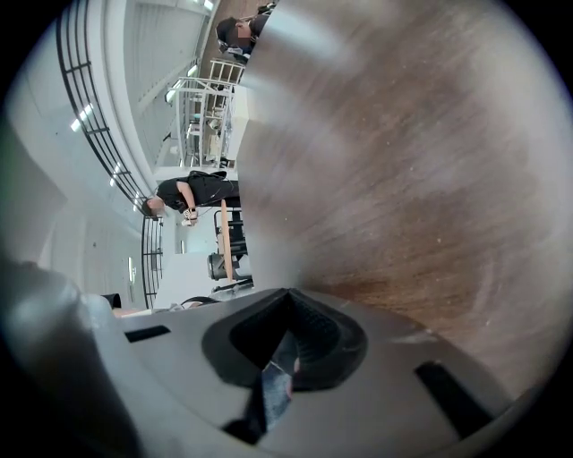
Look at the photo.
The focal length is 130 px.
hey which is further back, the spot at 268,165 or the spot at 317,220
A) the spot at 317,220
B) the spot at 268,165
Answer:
B) the spot at 268,165
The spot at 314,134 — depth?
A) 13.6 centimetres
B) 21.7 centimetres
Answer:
A) 13.6 centimetres
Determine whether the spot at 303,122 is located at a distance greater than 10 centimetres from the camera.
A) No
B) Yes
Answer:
B) Yes
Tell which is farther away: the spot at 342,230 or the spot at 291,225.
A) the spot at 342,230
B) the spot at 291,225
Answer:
B) the spot at 291,225
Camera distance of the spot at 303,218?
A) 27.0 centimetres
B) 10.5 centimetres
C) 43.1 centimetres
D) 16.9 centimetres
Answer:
D) 16.9 centimetres
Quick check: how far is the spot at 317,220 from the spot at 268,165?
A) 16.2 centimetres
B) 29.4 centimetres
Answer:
A) 16.2 centimetres
